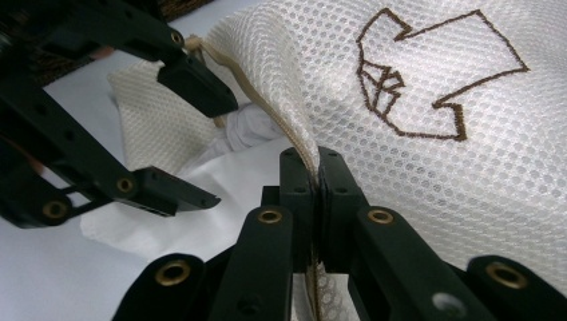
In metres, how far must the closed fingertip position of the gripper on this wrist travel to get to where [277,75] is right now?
0.052

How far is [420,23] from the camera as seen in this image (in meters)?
0.192

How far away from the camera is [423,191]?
0.153 metres

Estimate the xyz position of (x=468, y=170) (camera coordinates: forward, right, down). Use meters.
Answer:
(0.154, 0.099, 0.006)

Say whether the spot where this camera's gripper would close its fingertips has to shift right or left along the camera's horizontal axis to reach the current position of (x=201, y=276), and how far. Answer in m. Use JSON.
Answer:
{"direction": "left", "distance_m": 0.025}

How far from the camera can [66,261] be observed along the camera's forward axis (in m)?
0.168

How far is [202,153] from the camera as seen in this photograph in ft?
0.621

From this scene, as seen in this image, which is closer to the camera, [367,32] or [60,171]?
[60,171]

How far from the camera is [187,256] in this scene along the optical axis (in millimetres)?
61

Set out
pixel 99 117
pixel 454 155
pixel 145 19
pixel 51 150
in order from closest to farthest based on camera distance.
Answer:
pixel 51 150
pixel 145 19
pixel 454 155
pixel 99 117

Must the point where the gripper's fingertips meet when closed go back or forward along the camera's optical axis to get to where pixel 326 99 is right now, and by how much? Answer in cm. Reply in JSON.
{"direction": "forward", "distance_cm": 6.0}

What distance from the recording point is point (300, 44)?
0.581 feet

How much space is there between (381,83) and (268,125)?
0.074 metres

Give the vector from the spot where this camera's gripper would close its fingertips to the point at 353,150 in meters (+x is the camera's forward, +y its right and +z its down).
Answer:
(0.053, 0.031, -0.012)

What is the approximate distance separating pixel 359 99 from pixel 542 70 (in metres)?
0.125

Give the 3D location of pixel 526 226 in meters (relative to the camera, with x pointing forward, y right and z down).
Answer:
(0.140, 0.118, 0.032)

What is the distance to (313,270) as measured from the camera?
0.282 feet

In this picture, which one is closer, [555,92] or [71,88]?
[555,92]

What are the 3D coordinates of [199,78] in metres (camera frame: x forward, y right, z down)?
(0.141, -0.040, -0.040)

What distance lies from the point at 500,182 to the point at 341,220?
0.117m

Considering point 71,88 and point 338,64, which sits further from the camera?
point 71,88

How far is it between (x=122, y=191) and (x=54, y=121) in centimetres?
3.1

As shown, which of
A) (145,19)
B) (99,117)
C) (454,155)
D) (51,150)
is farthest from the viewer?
(99,117)

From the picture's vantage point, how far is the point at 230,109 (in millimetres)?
169

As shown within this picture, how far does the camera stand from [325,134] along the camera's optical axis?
0.555 feet

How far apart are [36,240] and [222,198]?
11.3 centimetres

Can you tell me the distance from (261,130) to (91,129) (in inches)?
4.74
